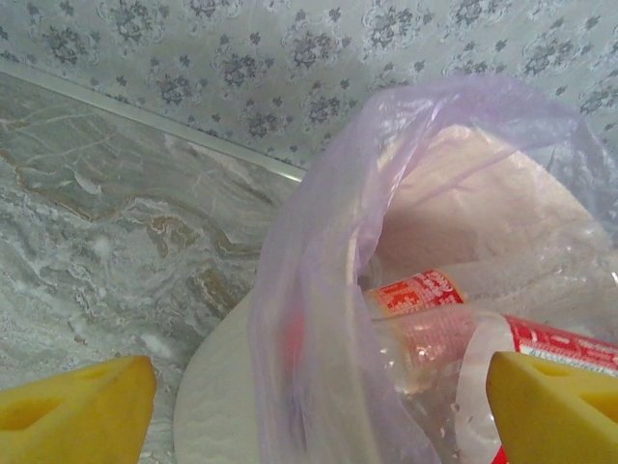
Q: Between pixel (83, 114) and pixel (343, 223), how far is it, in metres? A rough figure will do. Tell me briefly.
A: Straight-line distance, pixel (343, 223) to pixel (83, 114): 0.42 metres.
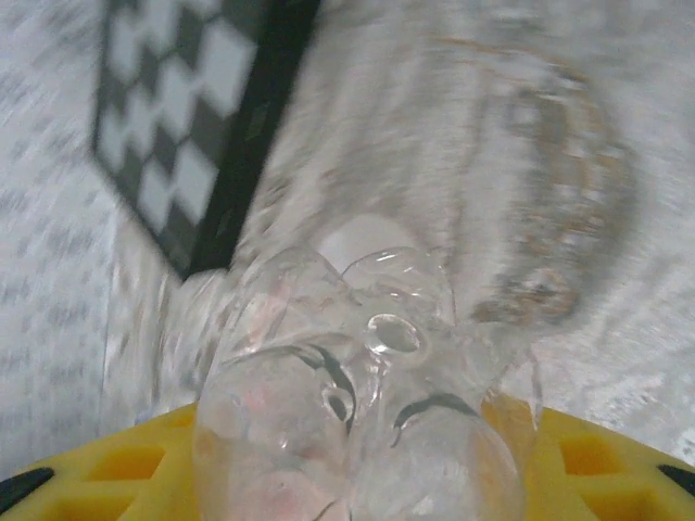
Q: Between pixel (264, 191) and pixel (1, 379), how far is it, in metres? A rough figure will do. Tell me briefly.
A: Straight-line distance, pixel (1, 379) to pixel (264, 191): 0.50 metres.
